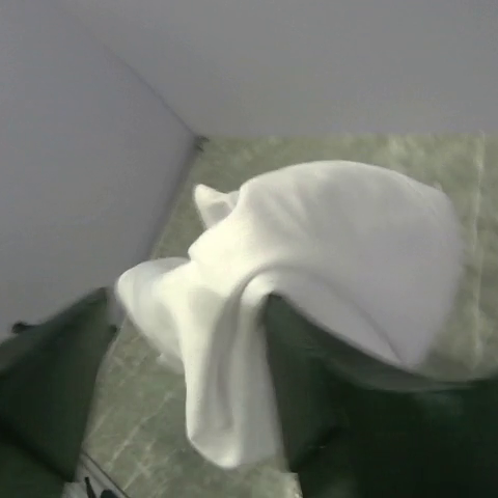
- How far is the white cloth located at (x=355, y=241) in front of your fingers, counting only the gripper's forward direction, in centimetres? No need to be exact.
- The white cloth: 2 cm.
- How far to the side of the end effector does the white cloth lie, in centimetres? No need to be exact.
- About 6 cm to the right, I think.
